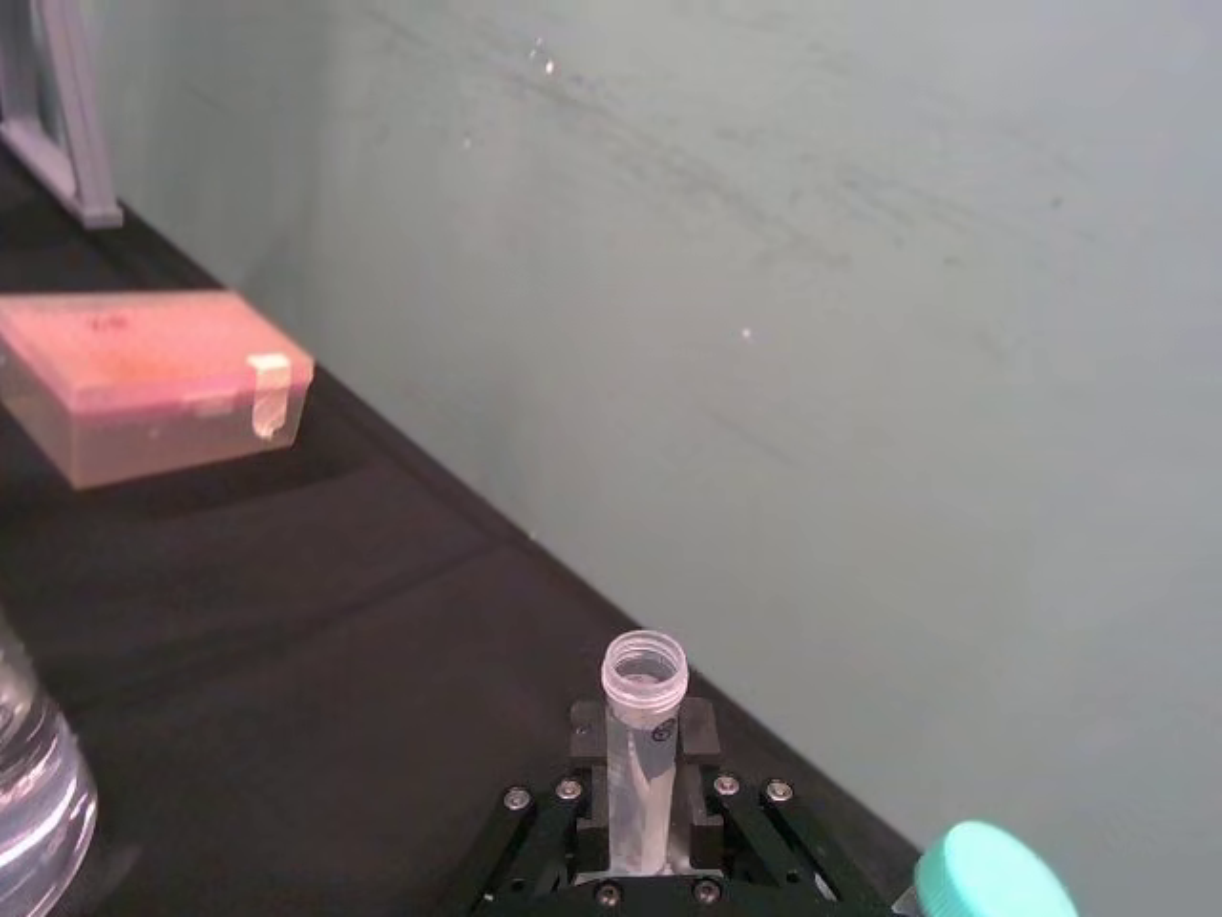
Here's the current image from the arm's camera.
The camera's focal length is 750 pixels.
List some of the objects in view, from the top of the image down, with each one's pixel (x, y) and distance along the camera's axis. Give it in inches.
pink lidded plastic box: [113, 388]; 12.7 in
teal bottle cap: [976, 870]; 6.8 in

